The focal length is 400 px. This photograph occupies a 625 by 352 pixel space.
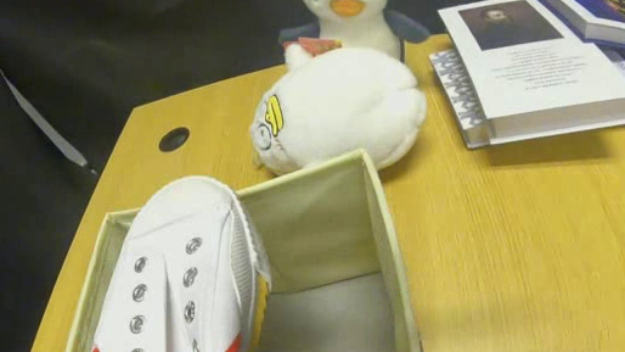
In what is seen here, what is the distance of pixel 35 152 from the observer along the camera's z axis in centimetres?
77.0

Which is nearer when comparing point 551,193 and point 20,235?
point 551,193

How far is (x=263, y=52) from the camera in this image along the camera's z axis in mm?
741

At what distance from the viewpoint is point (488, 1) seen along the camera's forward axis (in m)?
0.511

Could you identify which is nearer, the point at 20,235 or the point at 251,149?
the point at 251,149

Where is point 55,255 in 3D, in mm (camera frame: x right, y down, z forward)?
(-600, 206, 782)

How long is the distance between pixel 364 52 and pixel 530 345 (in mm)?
362

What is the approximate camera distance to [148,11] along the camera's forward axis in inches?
25.74

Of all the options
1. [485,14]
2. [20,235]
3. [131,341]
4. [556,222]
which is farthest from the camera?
[20,235]

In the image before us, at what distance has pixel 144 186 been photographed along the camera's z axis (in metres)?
0.583

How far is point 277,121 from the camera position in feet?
1.398

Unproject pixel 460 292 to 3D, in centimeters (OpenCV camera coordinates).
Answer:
(13.8, 11.4, 33.0)

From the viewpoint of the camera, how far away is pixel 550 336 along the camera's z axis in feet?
0.894

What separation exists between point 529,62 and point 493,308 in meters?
0.293

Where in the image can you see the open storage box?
(401,302)

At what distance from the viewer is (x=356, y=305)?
13.61 inches

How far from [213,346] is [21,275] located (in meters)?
0.846

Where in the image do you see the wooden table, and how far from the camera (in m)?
[529, 275], 0.318 m

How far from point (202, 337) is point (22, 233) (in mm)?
839
